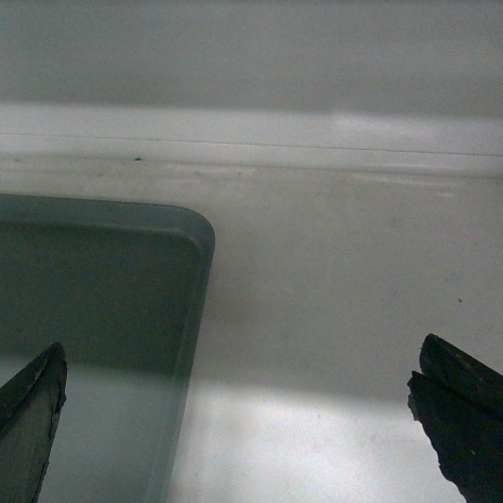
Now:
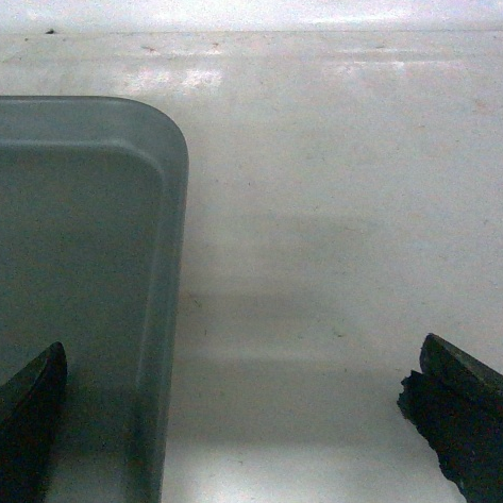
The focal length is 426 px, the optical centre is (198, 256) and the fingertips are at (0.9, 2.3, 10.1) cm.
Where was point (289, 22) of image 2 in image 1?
[286, 162]
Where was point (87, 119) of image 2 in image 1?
[161, 217]
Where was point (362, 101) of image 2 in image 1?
[322, 214]
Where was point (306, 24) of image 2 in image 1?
[297, 164]
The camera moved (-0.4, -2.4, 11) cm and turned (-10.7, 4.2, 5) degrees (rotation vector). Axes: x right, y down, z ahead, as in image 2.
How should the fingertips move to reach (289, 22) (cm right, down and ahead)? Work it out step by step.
Match in image 1: (286, 162)
Lens distortion: small
Corrected for the turn = (286, 162) rotated by (10.7, -4.2, -5) degrees = (246, 69)
Parallax in y = 69 - 22 = 47 px
Pixels from centre = 69 - 256 = -187 px
Depth = (focal length * move down - pixels from centre * move ahead) / parallax = (426 * (-2.4) - (-187) * 11) / 47 = (-1022.4 - (-2057)) / 47 = 1034.6 / 47 = 22.0 cm
Right of the camera = (x - centre x) * depth / focal length = (289 - 198) * 22.0 / 426 = 4.7 cm
Down from the camera = (y - centre y) * depth / focal length = (22 - 256) * 22.0 / 426 = -12.1 cm
From the fingertips = (right, down, depth) - fingertips = (4.7, -12.1, 22.0) - (0.9, 2.3, 10.1) = (3.8, -14.4, 11.9) cm
Between the fingers? no
